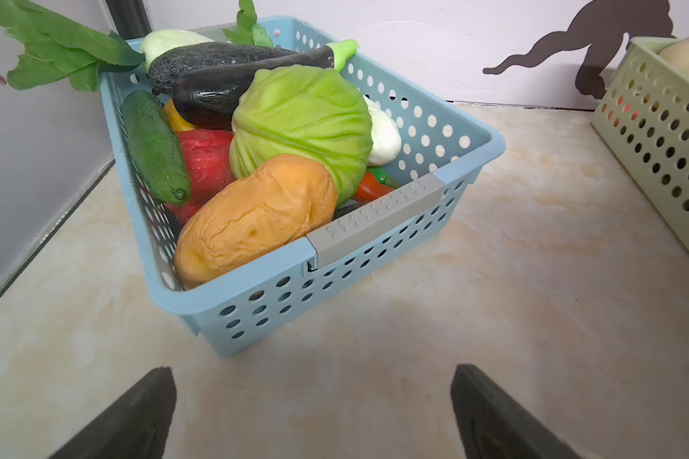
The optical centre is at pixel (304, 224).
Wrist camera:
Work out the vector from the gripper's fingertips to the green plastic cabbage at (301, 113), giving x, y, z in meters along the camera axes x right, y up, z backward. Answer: (-0.004, 0.107, -0.082)
